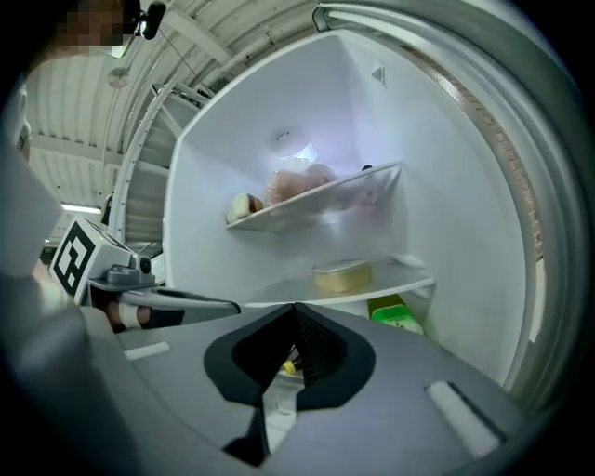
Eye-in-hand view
How far away does the container located at (341, 275) sit from the point where this was shot?
=> About 26.4 cm
Which is at a greater distance from the camera, the spot at (370, 175) or the spot at (213, 152)?
=> The spot at (213, 152)
quick check: the spot at (421, 285) or the spot at (237, 135) closer to cam?
=> The spot at (421, 285)
